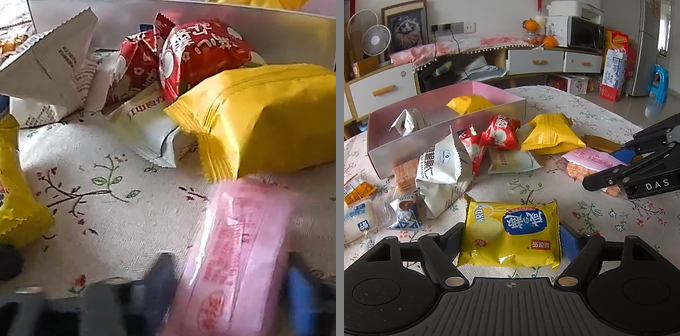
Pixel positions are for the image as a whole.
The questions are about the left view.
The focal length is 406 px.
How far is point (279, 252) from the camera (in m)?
0.130
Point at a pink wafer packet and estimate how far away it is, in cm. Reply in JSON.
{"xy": [237, 263], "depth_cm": 12.8}
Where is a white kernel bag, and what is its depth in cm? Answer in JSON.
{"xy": [52, 67], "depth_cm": 21.1}
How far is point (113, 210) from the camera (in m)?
0.192
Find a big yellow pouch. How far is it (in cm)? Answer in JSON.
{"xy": [286, 119], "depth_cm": 17.1}
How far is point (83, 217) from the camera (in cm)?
18.9
